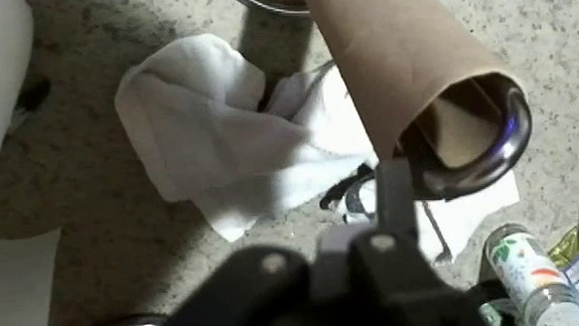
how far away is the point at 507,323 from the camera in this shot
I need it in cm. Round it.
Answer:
61 centimeters
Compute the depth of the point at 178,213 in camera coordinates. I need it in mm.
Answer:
562 millimeters
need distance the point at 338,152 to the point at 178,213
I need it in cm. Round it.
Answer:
15 centimeters
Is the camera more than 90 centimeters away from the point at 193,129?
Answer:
no
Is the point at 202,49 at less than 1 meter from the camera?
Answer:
yes
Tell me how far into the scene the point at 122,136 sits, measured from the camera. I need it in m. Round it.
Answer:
0.52 meters
